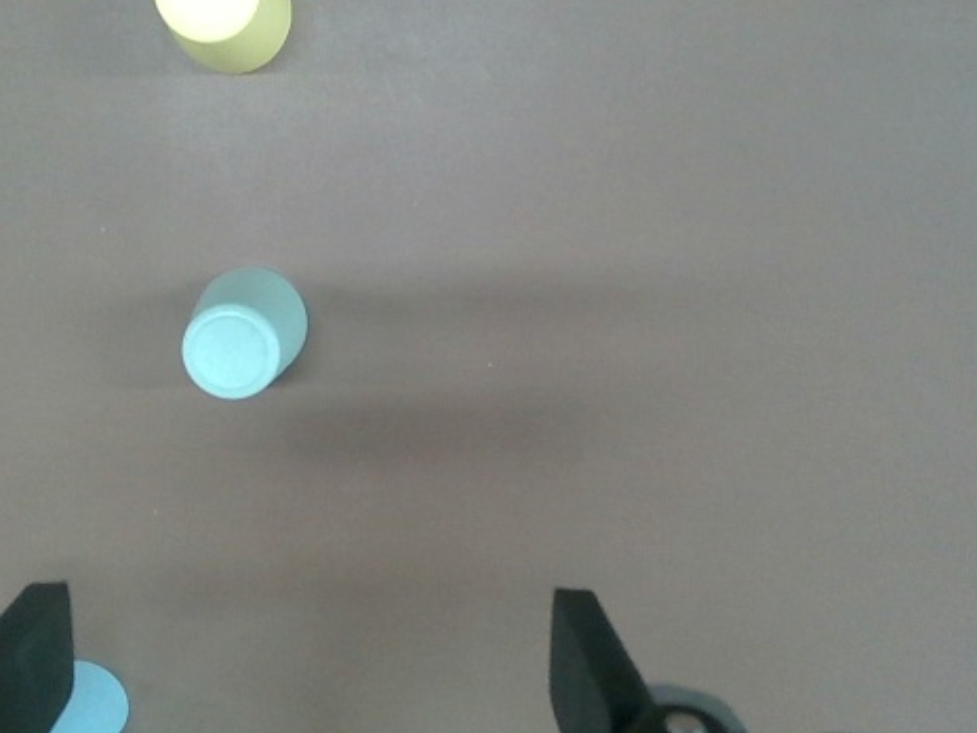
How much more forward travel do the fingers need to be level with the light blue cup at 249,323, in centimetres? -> approx. 30.1 cm
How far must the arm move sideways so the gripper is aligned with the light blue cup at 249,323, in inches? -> 2.2 in left
